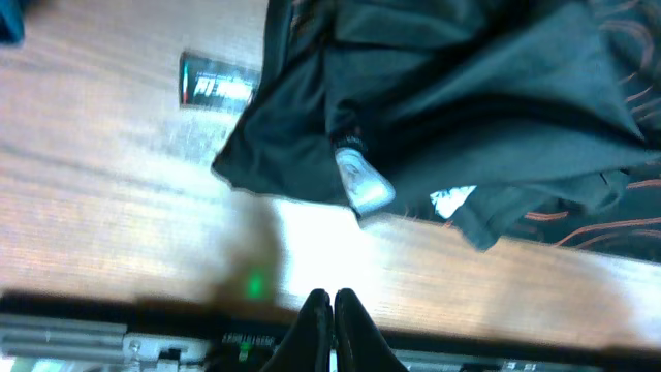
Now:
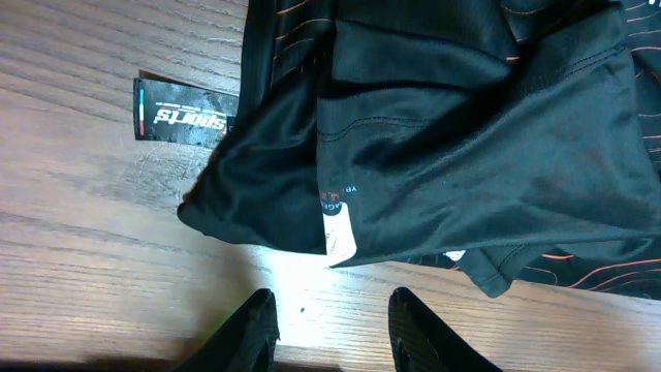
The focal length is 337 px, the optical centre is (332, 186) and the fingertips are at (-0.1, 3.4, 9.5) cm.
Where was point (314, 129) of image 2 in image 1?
[322, 95]
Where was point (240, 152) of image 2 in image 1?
[262, 114]
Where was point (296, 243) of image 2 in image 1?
[311, 194]
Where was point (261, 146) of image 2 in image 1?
[279, 111]
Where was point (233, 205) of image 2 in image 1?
[256, 159]
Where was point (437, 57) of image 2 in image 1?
[417, 26]
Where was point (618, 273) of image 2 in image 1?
[597, 233]
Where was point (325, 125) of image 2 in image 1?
[331, 76]
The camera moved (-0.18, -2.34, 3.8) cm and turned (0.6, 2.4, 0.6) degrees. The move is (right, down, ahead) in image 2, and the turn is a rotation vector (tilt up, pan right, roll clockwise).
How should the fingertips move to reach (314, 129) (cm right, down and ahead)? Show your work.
Match in image 1: (322, 95)
Lens distortion: small
Without the rotation = (322, 95) rotated by (-0.6, -2.4, -0.6) degrees = (307, 99)
Disparity in y = 99 - 129 = -30 px
Pixels from centre = 99 - 186 = -87 px
Depth = (focal length * move down - pixels from centre * move ahead) / disparity = (337 * (-2.34) - (-87) * 3.8) / (-30) = (-788.58 - (-330.6)) / (-30) = -457.98 / (-30) = 15.3 cm
Right of the camera = (x - centre x) * depth / focal length = (314 - 332) * 15.3 / 337 = -0.8 cm
Down from the camera = (y - centre y) * depth / focal length = (129 - 186) * 15.3 / 337 = -2.6 cm
Offset = (right, down, depth) - fingertips = (-0.8, -2.6, 15.3) - (-0.1, 3.4, 9.5) = (-0.7, -6.0, 5.8) cm
Would the fingertips close on that exact spot? no
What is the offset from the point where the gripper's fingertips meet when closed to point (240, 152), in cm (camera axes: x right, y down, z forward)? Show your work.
Match in image 1: (262, 114)
Lens distortion: small
Without the rotation = (262, 114) rotated by (-0.6, -2.4, -0.6) degrees = (247, 118)
Disparity in y = 118 - 152 = -34 px
Pixels from centre = 118 - 186 = -68 px
Depth = (focal length * move down - pixels from centre * move ahead) / disparity = (337 * (-2.34) - (-68) * 3.8) / (-34) = (-788.58 - (-258.4)) / (-34) = -530.18 / (-34) = 15.6 cm
Right of the camera = (x - centre x) * depth / focal length = (240 - 332) * 15.6 / 337 = -4.3 cm
Down from the camera = (y - centre y) * depth / focal length = (152 - 186) * 15.6 / 337 = -1.6 cm
Offset = (right, down, depth) - fingertips = (-4.3, -1.6, 15.6) - (-0.1, 3.4, 9.5) = (-4.2, -5.0, 6.1) cm
Would the fingertips close on that exact spot? no
